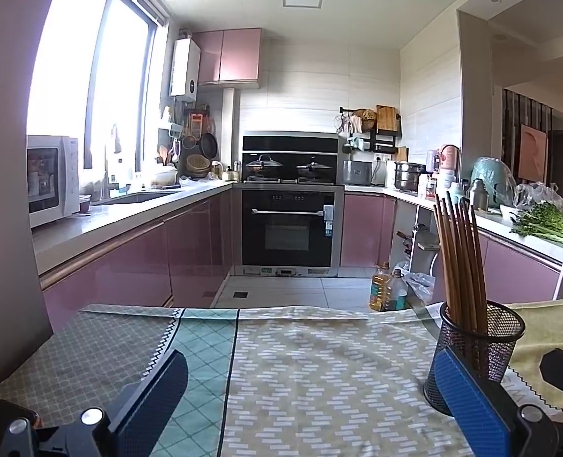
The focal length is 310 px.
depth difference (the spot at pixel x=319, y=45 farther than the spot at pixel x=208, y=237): 0.9 m.
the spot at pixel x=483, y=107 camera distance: 1.6 m.
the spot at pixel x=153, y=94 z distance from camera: 2.2 m.
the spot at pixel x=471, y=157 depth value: 1.7 m.
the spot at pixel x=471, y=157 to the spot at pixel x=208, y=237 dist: 1.8 m.
